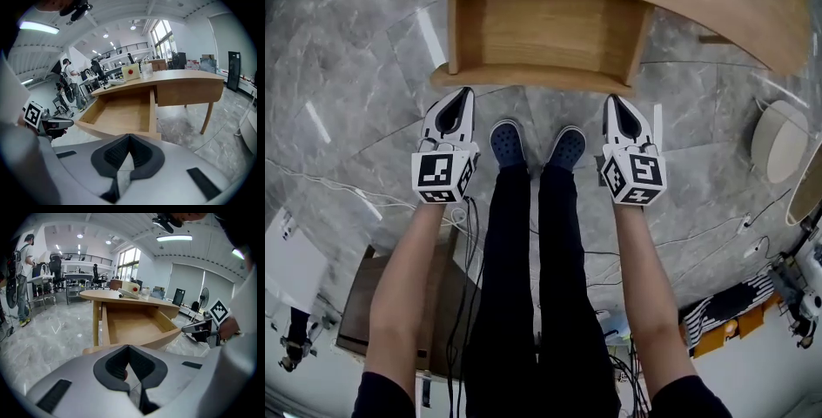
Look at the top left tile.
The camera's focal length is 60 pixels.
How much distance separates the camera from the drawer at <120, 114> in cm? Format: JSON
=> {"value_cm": 28.7}
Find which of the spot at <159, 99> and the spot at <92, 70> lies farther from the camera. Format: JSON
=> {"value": "spot at <92, 70>"}
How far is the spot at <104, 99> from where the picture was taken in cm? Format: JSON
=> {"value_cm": 42.4}
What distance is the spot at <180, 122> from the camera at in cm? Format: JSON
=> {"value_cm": 49.5}
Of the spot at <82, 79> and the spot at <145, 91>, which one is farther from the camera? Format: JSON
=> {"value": "spot at <82, 79>"}
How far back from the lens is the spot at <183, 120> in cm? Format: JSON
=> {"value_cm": 48.7}
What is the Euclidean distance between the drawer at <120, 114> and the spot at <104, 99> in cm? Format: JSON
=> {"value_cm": 21.4}
